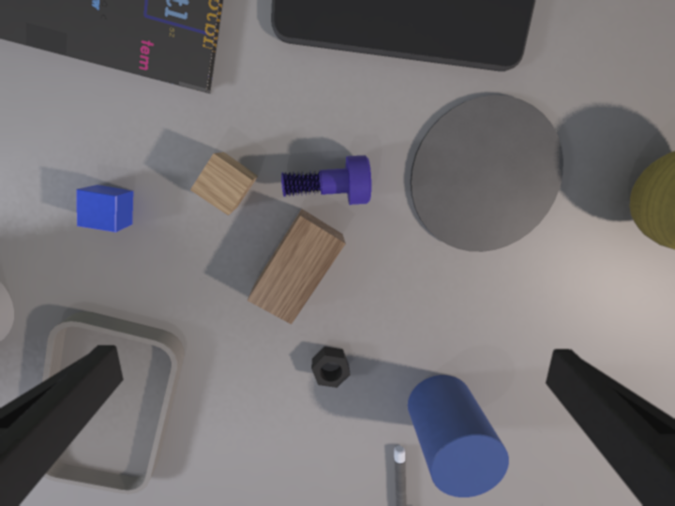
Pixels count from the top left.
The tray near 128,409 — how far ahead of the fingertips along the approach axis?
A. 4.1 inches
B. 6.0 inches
B
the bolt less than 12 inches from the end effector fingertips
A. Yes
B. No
A
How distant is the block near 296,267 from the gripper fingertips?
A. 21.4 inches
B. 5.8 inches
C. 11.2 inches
B
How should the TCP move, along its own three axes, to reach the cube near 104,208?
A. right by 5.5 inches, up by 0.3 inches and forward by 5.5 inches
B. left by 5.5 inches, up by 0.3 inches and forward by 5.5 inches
B
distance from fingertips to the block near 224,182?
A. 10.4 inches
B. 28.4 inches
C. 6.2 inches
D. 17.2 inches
C
